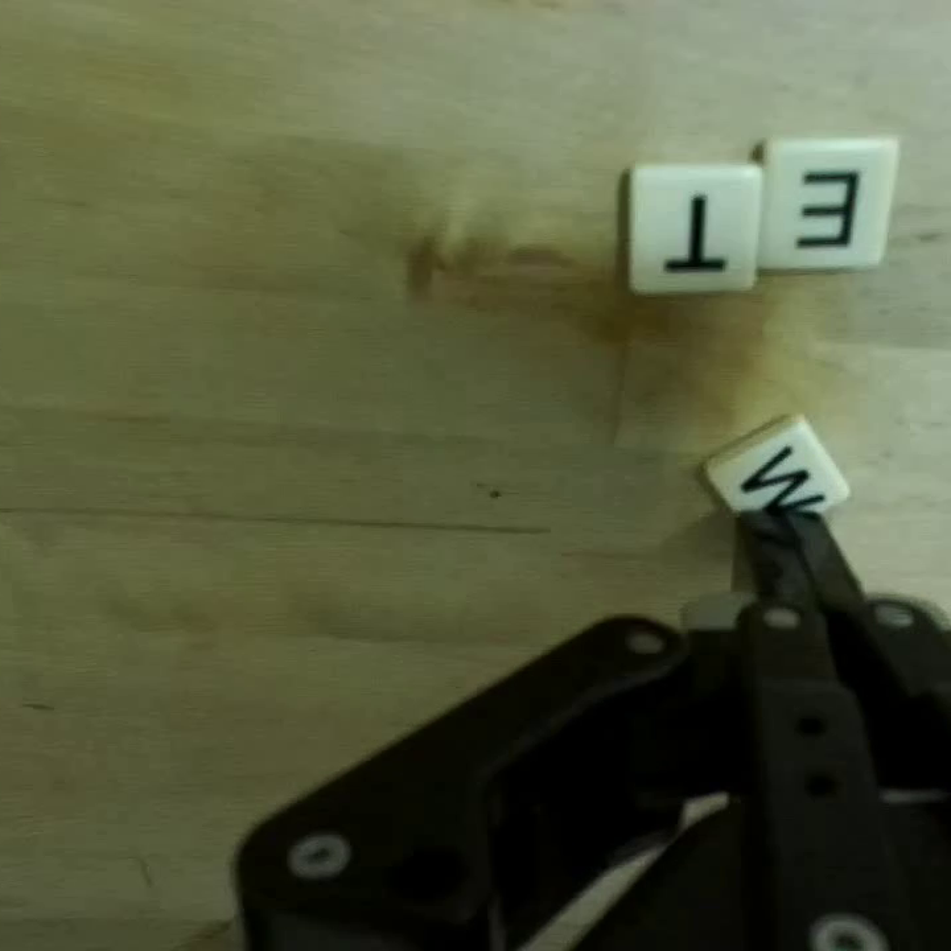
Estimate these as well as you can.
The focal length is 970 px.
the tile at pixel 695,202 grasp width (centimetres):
1.9
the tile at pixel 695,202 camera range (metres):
0.137
